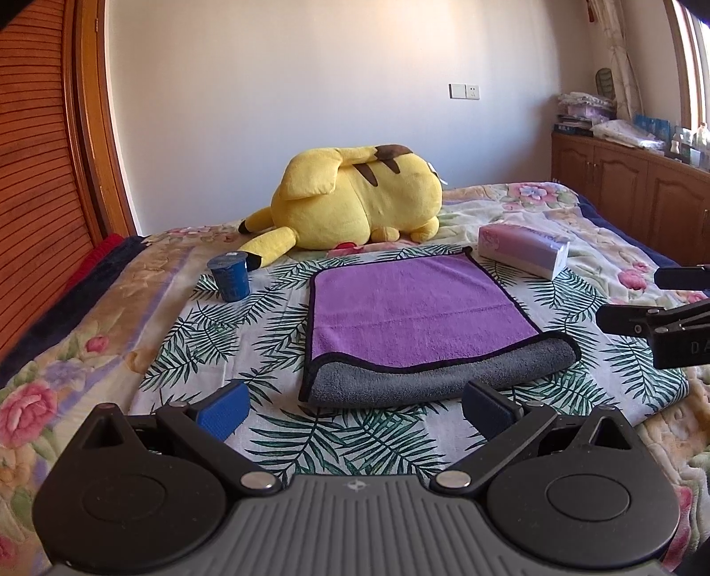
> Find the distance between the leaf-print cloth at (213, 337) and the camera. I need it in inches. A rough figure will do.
16 in
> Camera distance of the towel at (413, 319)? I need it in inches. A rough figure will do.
16 in
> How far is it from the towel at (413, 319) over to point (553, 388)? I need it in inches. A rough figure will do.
7 in
